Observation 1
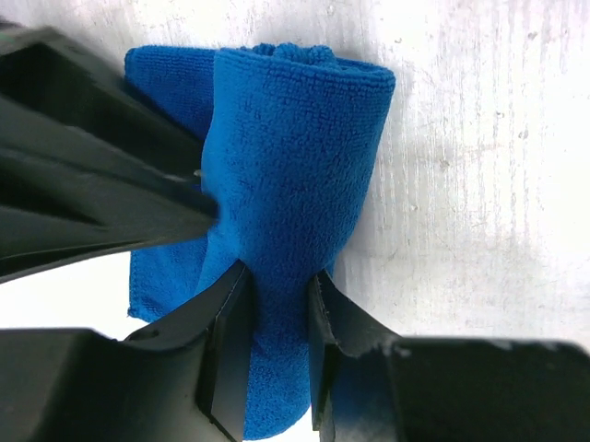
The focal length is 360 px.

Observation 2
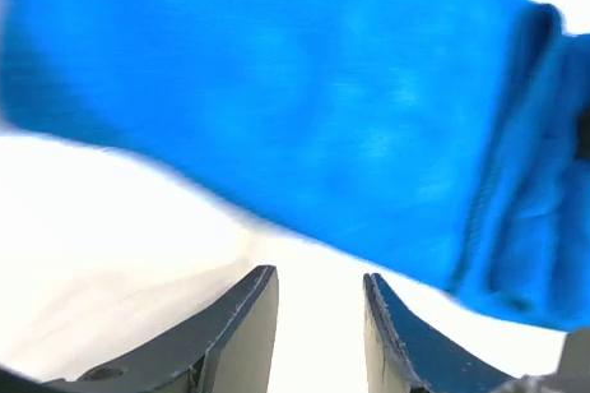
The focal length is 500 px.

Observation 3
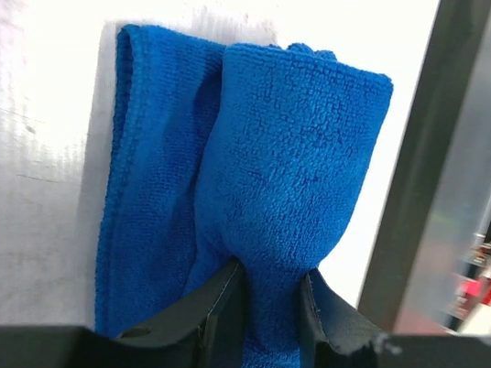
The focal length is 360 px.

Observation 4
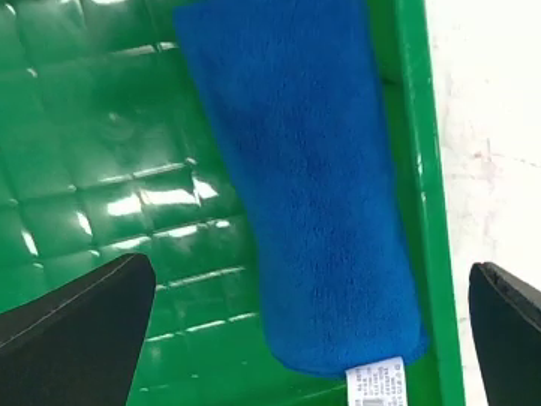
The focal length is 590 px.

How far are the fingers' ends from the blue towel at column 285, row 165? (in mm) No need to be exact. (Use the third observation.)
The gap between the jaw tips and the blue towel at column 285, row 165 is about 52mm.
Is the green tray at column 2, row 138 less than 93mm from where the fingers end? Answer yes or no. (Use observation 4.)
No
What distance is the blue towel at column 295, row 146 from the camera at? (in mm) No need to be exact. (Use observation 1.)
The blue towel at column 295, row 146 sits 110mm from the camera.
